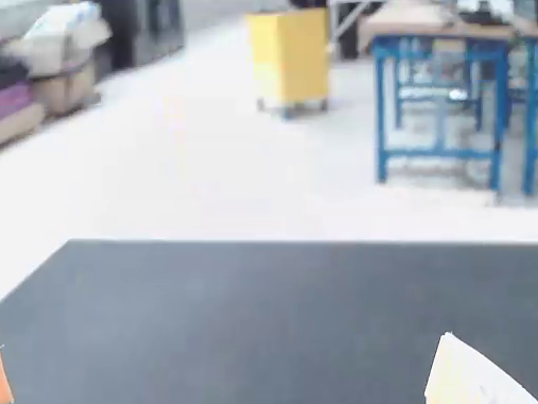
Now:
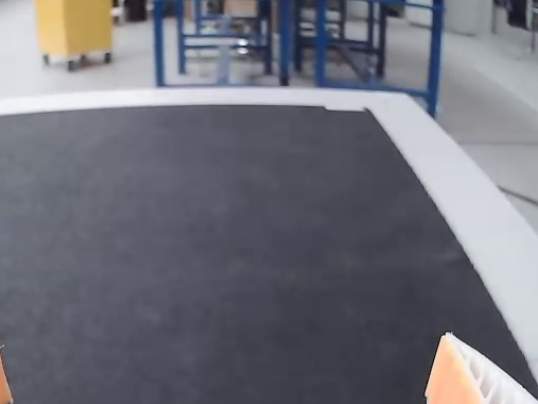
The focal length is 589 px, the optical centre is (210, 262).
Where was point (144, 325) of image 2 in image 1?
out of view
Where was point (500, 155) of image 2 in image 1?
out of view
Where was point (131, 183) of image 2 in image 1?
[405, 350]
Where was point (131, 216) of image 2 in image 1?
[409, 398]
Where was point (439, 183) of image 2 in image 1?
out of view
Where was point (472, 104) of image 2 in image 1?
out of view
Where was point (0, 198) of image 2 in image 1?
[272, 357]
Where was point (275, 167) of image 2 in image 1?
[532, 332]
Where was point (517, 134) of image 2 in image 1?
out of view
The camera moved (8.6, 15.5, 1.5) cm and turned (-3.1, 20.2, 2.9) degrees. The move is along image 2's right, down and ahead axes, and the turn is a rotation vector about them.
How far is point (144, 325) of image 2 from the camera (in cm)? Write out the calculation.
Same point in image 1: out of view, so can't triangulate
Depth by eye ≈ 44.4 cm
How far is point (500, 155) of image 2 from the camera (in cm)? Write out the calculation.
Same point in image 1: out of view, so can't triangulate
Depth by eye ≈ 294.5 cm
